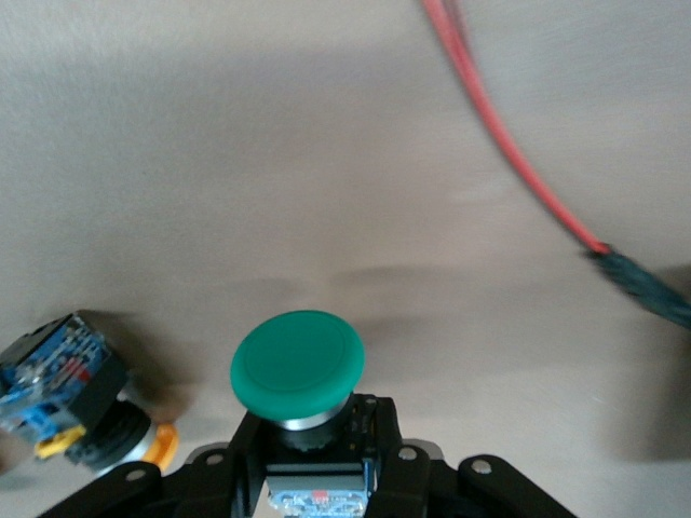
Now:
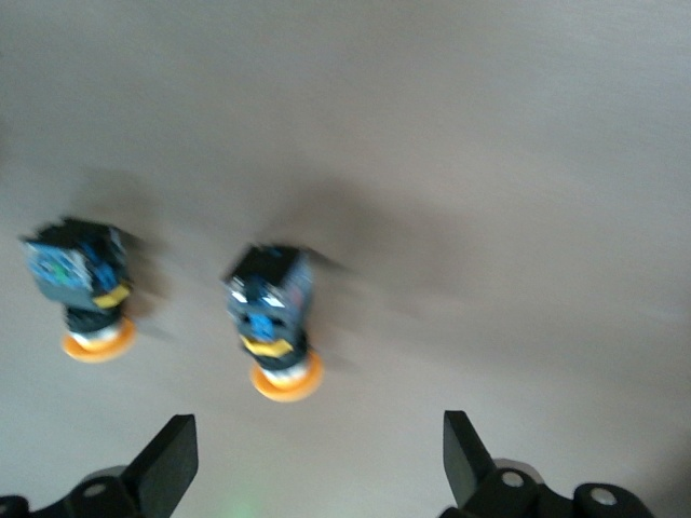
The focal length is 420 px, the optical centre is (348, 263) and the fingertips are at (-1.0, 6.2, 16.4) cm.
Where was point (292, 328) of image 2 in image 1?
[66, 409]
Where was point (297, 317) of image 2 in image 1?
[76, 393]
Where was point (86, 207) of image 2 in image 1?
out of view
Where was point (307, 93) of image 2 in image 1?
out of view
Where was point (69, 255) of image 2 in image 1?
out of view
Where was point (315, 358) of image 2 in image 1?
[172, 427]
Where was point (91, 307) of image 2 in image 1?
out of view
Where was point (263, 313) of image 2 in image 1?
[32, 405]
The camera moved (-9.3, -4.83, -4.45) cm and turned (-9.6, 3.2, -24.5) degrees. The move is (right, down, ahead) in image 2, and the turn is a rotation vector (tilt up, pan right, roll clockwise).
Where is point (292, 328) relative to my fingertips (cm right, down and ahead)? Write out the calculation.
Match in image 1: (66, 409)
Lens distortion: small
Corrected for the turn = (66, 409) rotated by (9.6, -3.2, 24.5) degrees = (15, 205)
Parallax in x = 15 - 292 = -277 px
Pixels from centre = 15 - 348 = -333 px
Depth = (focal length * move right - pixels from centre * move ahead) / parallax = (420 * (-9.3) - (-333) * (-4.45)) / (-277) = (-3906 - 1481.85) / (-277) = -5387.85 / (-277) = 19.5 cm
Right of the camera = (x - centre x) * depth / focal length = (292 - 348) * 19.5 / 420 = -2.6 cm
Down from the camera = (y - centre y) * depth / focal length = (328 - 263) * 19.5 / 420 = 3.0 cm
From the fingertips = (right, down, depth) - fingertips = (-2.6, 3.0, 19.5) - (-1.0, 6.2, 16.4) = (-1.6, -3.2, 3.1) cm
Between the fingers? no
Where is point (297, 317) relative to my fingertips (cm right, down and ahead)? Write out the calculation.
Match in image 1: (76, 393)
Lens distortion: small
Corrected for the turn = (76, 393) rotated by (9.6, -3.2, 24.5) degrees = (30, 194)
Parallax in x = 30 - 297 = -267 px
Pixels from centre = 30 - 348 = -318 px
Depth = (focal length * move right - pixels from centre * move ahead) / parallax = (420 * (-9.3) - (-318) * (-4.45)) / (-267) = (-3906 - 1415.1) / (-267) = -5321.1 / (-267) = 19.9 cm
Right of the camera = (x - centre x) * depth / focal length = (297 - 348) * 19.9 / 420 = -2.4 cm
Down from the camera = (y - centre y) * depth / focal length = (317 - 263) * 19.9 / 420 = 2.6 cm
From the fingertips = (right, down, depth) - fingertips = (-2.4, 2.6, 19.9) - (-1.0, 6.2, 16.4) = (-1.4, -3.6, 3.5) cm
Between the fingers? no
